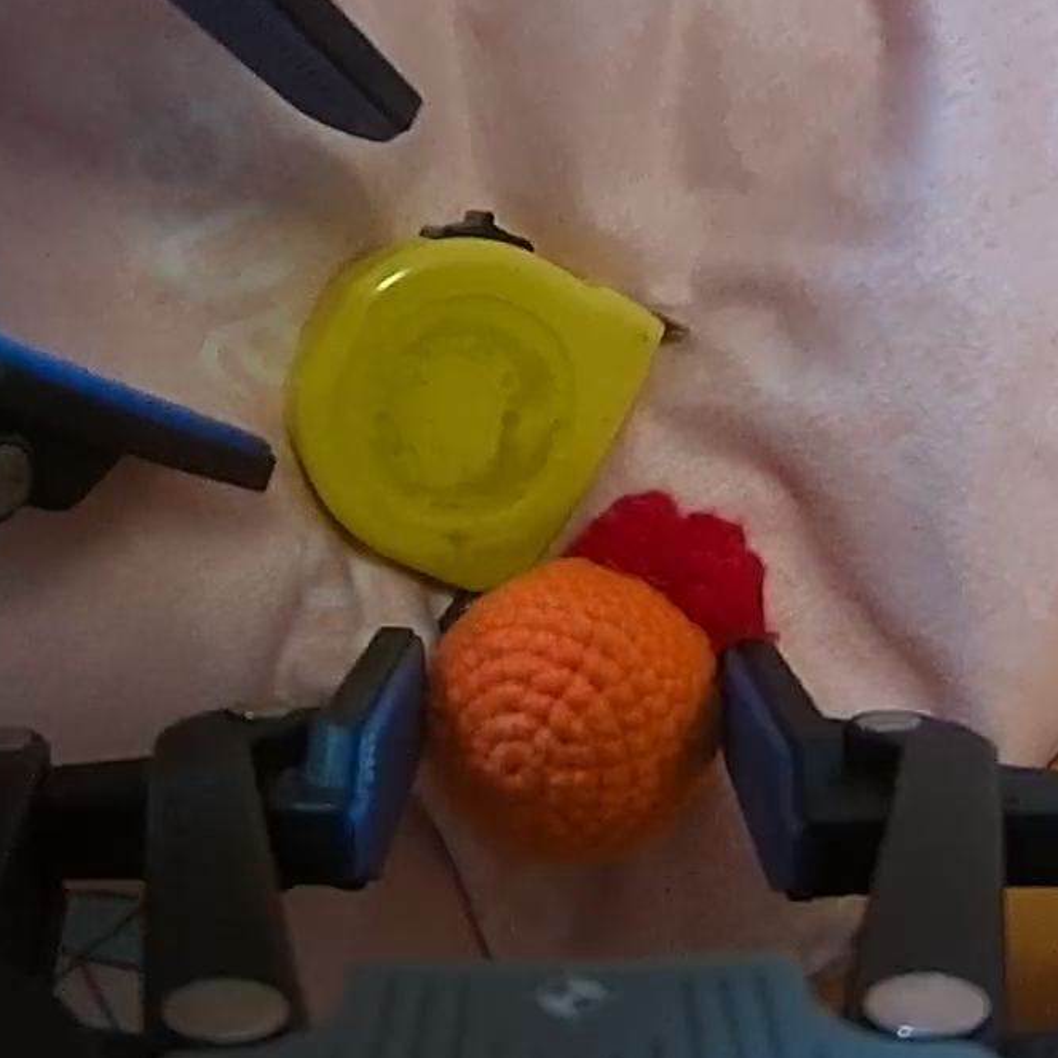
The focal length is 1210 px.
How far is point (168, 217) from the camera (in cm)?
17.1
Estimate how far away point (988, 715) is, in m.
0.171
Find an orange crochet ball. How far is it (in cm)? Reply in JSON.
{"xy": [576, 685], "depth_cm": 13.4}
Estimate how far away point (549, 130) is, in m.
0.191
